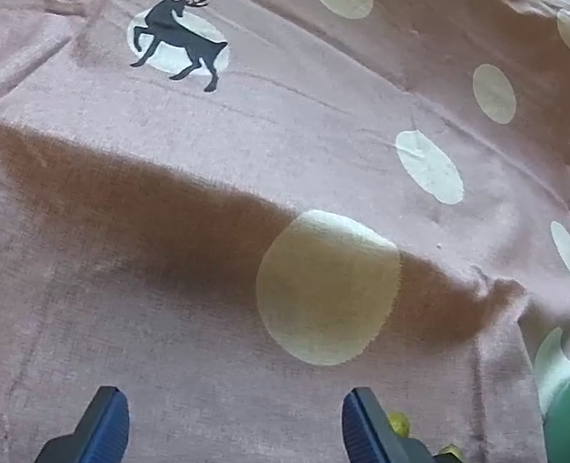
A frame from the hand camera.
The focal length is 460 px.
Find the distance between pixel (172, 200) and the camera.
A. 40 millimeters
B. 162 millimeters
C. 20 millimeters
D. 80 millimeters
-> B. 162 millimeters
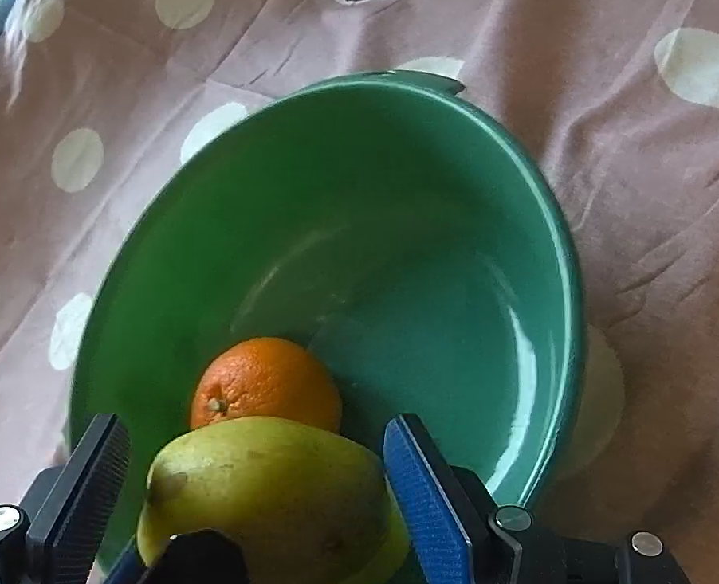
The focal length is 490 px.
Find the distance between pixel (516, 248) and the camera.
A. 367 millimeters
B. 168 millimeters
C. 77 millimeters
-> B. 168 millimeters
